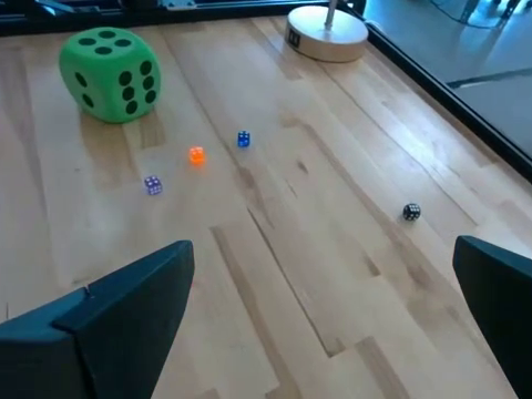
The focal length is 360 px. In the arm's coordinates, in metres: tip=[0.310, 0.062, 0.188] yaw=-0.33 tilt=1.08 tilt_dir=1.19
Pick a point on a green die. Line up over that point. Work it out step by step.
Green die: at (110, 73)
Going straight down, the gripper lands: below the picture
Gap right in the picture ~ -0.199 m
Gap up in the picture ~ 0.284 m
Picture right, in the arm's axes = (cos(yaw), sin(yaw)) = (cos(-0.33), sin(-0.33)) = (0.946, -0.324)
Picture up, in the arm's axes = (-sin(yaw), cos(yaw)) = (0.324, 0.946)
Move = gap right * picture right + gap up * picture up = -0.199 * (0.946, -0.324) + 0.284 * (0.324, 0.946) = (-0.096, 0.333) m
Goal = tip + move = (0.310, 0.062) + (-0.096, 0.333) = (0.214, 0.395) m
Length of the move = sqrt((-0.096)**2 + 0.333**2) = 0.347 m
Lined up before the move (within 0.02 m)? 0.347 >= 0.02, so no
